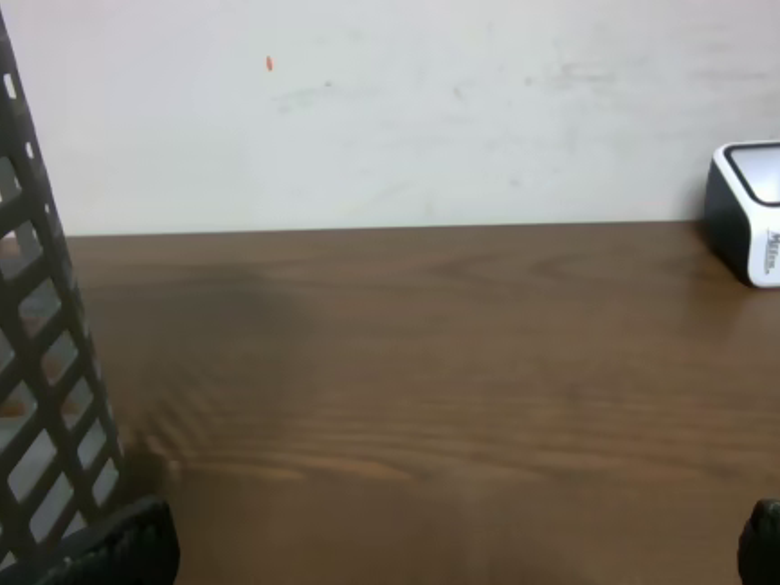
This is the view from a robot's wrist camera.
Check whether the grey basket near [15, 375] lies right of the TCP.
No.

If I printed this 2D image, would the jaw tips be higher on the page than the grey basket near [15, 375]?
No.

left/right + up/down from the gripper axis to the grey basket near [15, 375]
Left: 14.8cm, down: 2.9cm.

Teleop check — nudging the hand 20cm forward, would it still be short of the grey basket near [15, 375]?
No.

